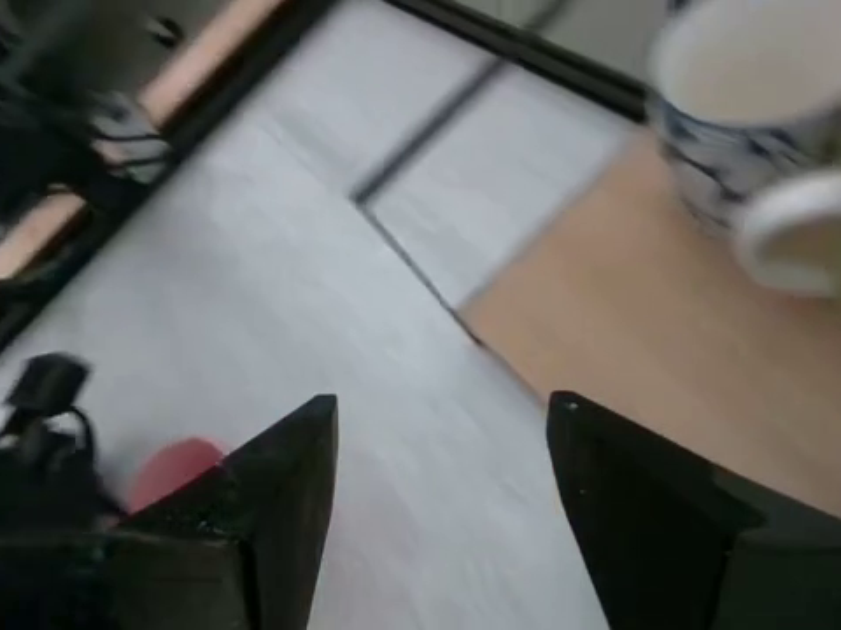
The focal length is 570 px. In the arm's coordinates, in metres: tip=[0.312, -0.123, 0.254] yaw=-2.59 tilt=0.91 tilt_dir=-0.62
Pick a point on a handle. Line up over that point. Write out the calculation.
Handle: at (817, 198)
Where the gripper would land: (613, 532)
Offset right in the image ≈ 0.105 m
Offset up in the image ≈ 0.098 m
Image right, in the arm's axes = (cos(yaw), sin(yaw)) = (cos(-2.59), sin(-2.59)) = (-0.852, -0.524)
Image up, in the arm's axes = (-sin(yaw), cos(yaw)) = (0.524, -0.852)
Move = offset right * image right + offset up * image up = 0.105 * (-0.852, -0.524) + 0.098 * (0.524, -0.852) = (-0.038, -0.139) m
Goal = tip + move = (0.312, -0.123) + (-0.038, -0.139) = (0.274, -0.262) m
Length of the move = sqrt((-0.038)^2 + (-0.139)^2) = 0.144 m
Already lined up (within 0.02 m)? 0.144 >= 0.02, so no
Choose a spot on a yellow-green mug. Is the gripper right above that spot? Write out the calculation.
Yellow-green mug: at (836, 235)
Where the gripper would land: (613, 532)
Offset right in the image ≈ 0.112 m
Offset up in the image ≈ 0.092 m
Image right, in the arm's axes = (cos(yaw), sin(yaw)) = (cos(-2.59), sin(-2.59)) = (-0.852, -0.524)
Image up, in the arm's axes = (-sin(yaw), cos(yaw)) = (0.524, -0.852)
Move = offset right * image right + offset up * image up = 0.112 * (-0.852, -0.524) + 0.092 * (0.524, -0.852) = (-0.047, -0.137) m
Goal = tip + move = (0.312, -0.123) + (-0.047, -0.137) = (0.265, -0.260) m
Length of the move = sqrt((-0.047)^2 + (-0.137)^2) = 0.145 m
Lined up (within 0.02 m)? 0.145 >= 0.02, so no
